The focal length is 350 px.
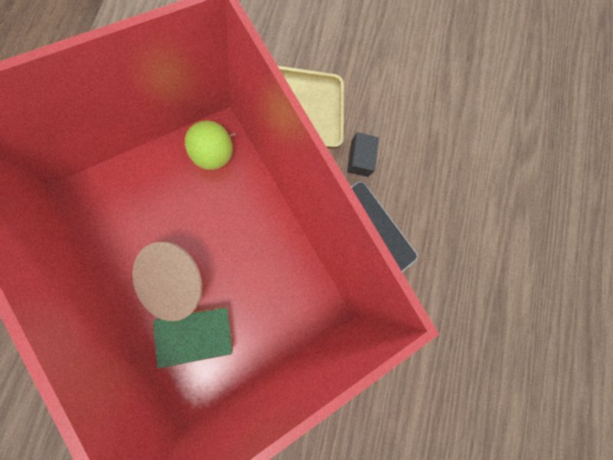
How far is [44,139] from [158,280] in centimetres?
20.6

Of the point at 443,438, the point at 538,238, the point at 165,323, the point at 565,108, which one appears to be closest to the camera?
the point at 165,323

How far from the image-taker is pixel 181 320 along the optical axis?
0.458m

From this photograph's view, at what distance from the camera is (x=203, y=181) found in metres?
0.532

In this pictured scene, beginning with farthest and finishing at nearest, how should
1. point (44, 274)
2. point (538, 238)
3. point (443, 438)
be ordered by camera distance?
point (538, 238), point (443, 438), point (44, 274)

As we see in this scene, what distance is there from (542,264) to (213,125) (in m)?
0.595

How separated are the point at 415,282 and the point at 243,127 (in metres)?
0.370

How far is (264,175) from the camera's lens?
552mm

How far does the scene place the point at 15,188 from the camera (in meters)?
0.389

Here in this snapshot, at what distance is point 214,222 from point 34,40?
4.417 feet

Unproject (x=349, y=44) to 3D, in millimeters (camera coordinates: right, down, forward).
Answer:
(77, -330, 628)

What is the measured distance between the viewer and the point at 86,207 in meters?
0.495

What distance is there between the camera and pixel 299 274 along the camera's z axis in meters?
0.533

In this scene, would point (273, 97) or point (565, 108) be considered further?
point (565, 108)

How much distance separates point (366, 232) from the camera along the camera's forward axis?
13.31 inches

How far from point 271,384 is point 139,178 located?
0.343 meters

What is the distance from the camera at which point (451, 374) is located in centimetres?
55.3

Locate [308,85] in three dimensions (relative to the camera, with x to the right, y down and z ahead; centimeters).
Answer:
(0.3, -24.3, 59.5)

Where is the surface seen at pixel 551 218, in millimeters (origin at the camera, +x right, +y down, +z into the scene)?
(445, -20, 641)

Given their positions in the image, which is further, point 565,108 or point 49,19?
point 49,19

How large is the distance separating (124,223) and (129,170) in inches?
3.10

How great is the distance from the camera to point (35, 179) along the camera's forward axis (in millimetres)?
461
